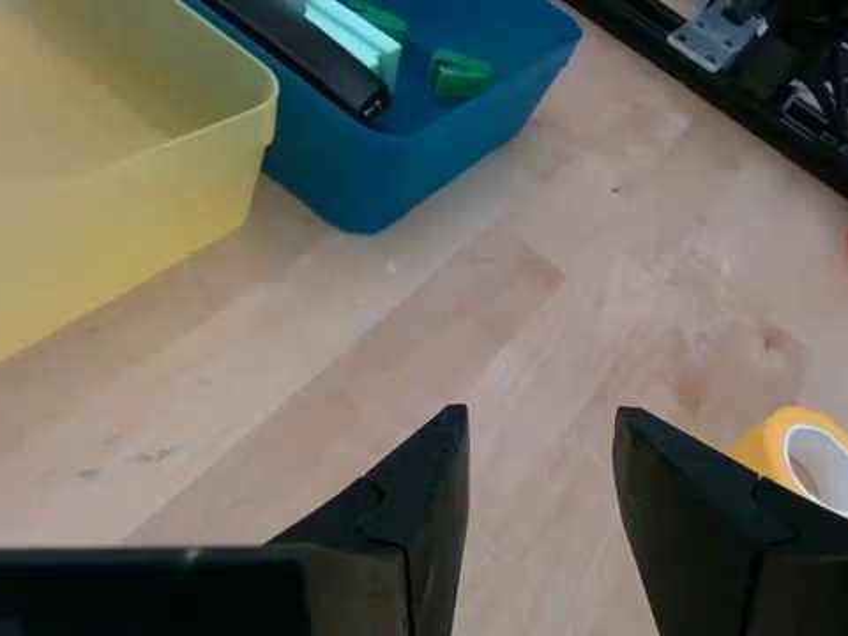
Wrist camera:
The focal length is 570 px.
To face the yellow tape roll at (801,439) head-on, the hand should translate 14 centimeters right and 9 centimeters down.
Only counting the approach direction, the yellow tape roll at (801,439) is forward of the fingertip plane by 14 centimeters.
